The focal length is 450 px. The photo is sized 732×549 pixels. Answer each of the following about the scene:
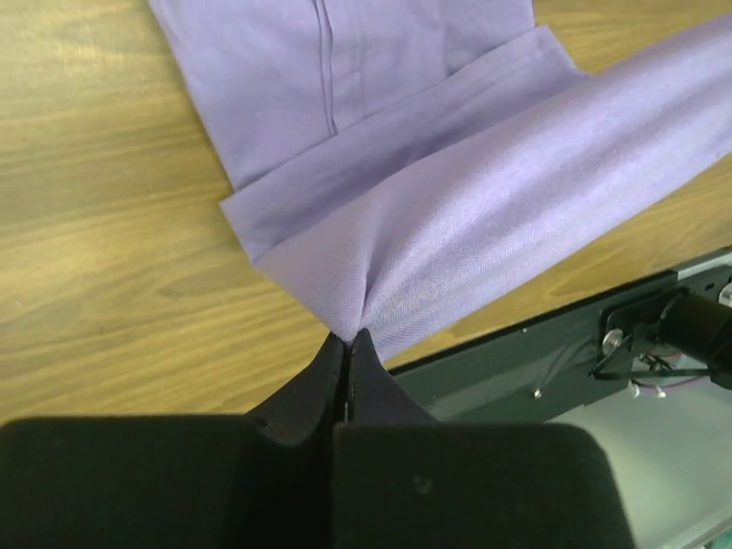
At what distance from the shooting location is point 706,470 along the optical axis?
2.072ft

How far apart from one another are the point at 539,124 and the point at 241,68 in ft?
0.501

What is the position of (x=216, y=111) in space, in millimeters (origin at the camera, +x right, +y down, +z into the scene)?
(-81, -89, 236)

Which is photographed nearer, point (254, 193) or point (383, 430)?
point (383, 430)

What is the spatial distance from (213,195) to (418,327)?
162mm

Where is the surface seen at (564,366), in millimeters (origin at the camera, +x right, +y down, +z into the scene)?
(195, 86, 445)

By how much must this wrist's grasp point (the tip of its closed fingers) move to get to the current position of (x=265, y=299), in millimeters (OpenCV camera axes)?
(-61, -6, 144)

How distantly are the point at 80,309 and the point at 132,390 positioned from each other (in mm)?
61

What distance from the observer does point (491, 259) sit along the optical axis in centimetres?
15.2

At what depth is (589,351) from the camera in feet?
1.487

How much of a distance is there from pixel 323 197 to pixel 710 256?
46.0 cm

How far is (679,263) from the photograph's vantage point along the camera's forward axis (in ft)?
1.538

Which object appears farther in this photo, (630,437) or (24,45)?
(630,437)

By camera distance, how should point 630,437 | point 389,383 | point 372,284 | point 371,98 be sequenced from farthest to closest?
point 630,437
point 371,98
point 372,284
point 389,383

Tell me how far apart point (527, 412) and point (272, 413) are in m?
0.422

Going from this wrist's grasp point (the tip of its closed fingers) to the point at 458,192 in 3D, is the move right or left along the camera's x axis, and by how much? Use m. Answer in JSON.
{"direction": "right", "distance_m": 0.037}

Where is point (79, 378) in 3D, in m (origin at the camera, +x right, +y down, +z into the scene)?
(-0.171, 0.058, 0.262)

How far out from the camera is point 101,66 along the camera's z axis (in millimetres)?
215

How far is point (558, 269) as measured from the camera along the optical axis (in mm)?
396

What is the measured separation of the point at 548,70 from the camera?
0.983ft

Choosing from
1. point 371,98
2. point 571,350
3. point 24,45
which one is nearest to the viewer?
point 24,45

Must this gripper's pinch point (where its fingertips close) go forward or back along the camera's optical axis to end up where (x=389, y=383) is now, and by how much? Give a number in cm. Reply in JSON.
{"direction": "back", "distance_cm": 5.3}

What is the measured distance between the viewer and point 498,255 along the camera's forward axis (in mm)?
153

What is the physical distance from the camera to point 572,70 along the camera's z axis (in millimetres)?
305

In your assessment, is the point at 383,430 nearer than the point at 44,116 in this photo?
Yes

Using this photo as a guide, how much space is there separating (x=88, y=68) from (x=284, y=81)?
0.305 feet

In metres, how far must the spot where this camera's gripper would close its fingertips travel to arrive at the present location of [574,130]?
0.106
